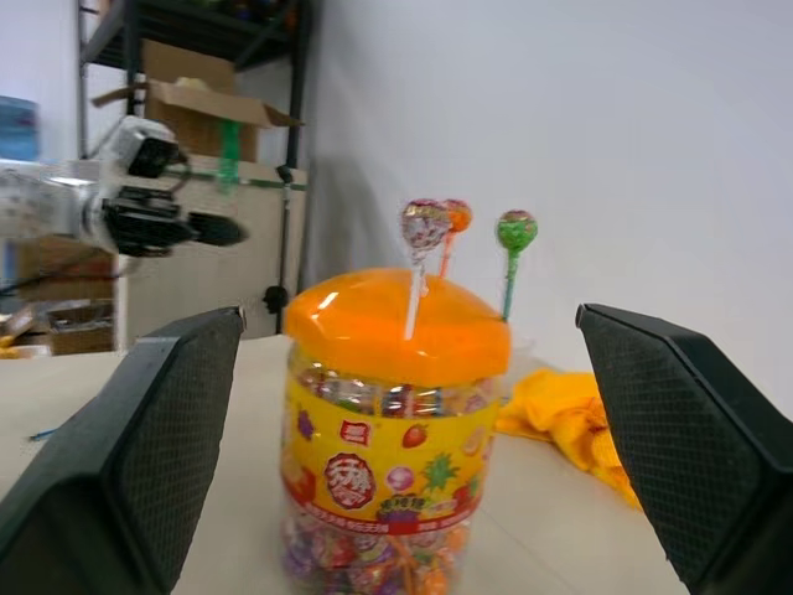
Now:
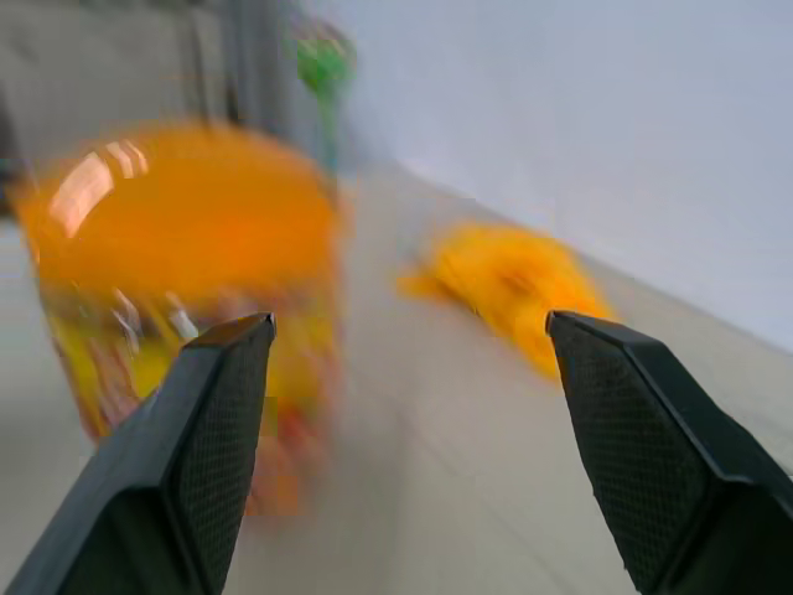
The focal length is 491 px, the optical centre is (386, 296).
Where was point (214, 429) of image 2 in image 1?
on the gripper
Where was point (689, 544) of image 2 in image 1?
on the gripper
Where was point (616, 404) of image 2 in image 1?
on the gripper
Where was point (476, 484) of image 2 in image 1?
out of view
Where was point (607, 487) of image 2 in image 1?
on the gripper
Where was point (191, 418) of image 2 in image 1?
on the gripper
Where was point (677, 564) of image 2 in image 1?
on the gripper
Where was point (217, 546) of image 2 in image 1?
on the gripper
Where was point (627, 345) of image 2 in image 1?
on the gripper
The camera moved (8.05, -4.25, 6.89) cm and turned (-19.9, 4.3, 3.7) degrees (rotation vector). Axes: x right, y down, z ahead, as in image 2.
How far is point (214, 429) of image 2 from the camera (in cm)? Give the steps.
Same point in image 1: it moves with the camera, so can't triangulate
Depth: about 6.9 cm
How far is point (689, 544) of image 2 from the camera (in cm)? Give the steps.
Same point in image 1: it moves with the camera, so can't triangulate
Depth: about 6.0 cm
